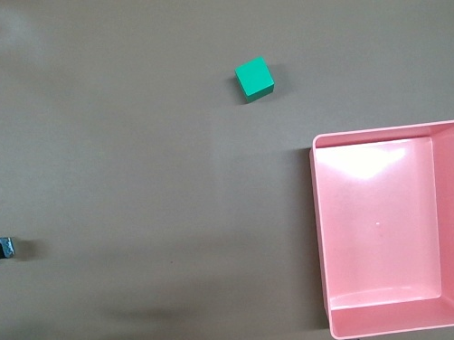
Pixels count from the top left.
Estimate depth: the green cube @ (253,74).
22.2 in.
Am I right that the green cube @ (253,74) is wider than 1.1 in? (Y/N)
Y.
